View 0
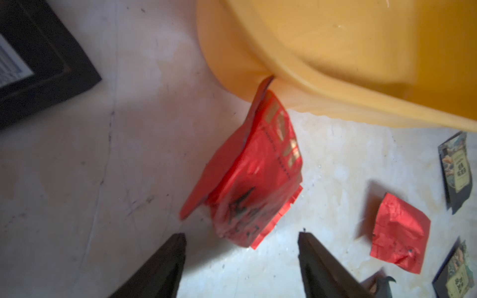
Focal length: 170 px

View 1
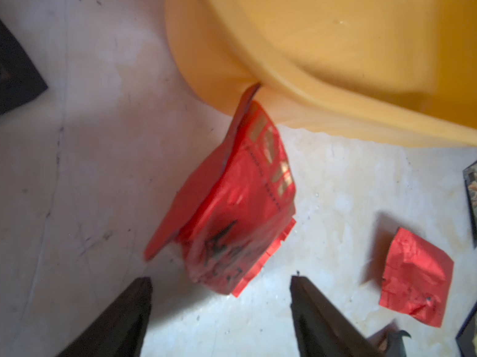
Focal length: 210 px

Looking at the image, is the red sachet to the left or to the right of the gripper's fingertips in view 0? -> right
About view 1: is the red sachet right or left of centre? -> right
